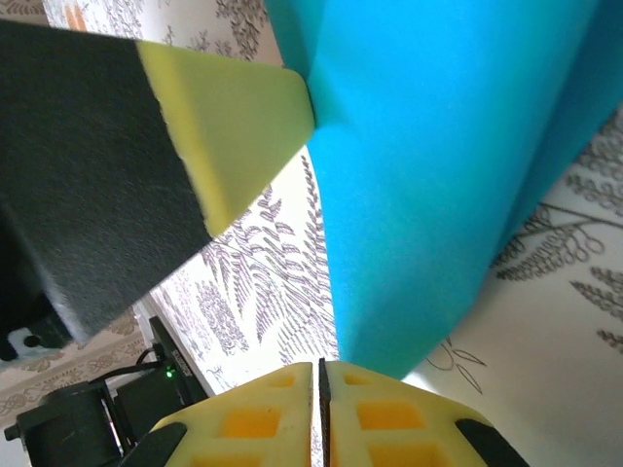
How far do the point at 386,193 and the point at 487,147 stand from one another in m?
0.023

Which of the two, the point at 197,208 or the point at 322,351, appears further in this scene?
the point at 322,351

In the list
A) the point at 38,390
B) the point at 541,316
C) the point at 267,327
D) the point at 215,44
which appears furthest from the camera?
the point at 38,390

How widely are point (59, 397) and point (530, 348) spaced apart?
15.65 inches

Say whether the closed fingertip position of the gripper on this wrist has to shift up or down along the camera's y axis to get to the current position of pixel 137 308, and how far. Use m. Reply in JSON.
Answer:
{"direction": "down", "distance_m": 0.084}

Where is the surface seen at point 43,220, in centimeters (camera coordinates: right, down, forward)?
(-4.5, -0.2, 6.2)

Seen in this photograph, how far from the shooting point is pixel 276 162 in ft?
0.270

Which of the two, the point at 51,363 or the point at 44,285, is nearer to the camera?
the point at 44,285

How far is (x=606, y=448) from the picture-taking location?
0.198ft

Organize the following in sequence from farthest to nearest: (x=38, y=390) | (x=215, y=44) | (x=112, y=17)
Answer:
(x=38, y=390), (x=112, y=17), (x=215, y=44)

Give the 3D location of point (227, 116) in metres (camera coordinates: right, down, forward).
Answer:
(-0.016, -0.022, 0.070)

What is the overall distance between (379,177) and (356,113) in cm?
1.4

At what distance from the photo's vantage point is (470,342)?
0.076m

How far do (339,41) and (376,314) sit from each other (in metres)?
0.061

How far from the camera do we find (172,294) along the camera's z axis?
1.078 ft

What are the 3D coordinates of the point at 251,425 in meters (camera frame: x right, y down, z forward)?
(-0.012, 0.036, 0.071)

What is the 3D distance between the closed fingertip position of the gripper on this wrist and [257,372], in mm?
118

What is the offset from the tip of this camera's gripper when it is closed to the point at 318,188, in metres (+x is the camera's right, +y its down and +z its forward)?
(0.000, -0.047, 0.004)

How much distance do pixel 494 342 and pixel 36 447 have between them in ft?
1.242

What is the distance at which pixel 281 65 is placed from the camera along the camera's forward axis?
0.097 metres

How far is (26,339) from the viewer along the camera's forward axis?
77 millimetres

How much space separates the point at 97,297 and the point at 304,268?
0.210 ft

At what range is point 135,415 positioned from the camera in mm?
358

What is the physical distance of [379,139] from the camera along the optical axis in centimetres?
7.3

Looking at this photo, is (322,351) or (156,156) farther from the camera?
(322,351)

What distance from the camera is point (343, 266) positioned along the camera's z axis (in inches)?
3.81

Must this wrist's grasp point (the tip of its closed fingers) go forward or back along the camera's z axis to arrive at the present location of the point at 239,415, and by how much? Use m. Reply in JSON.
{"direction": "back", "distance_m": 0.024}
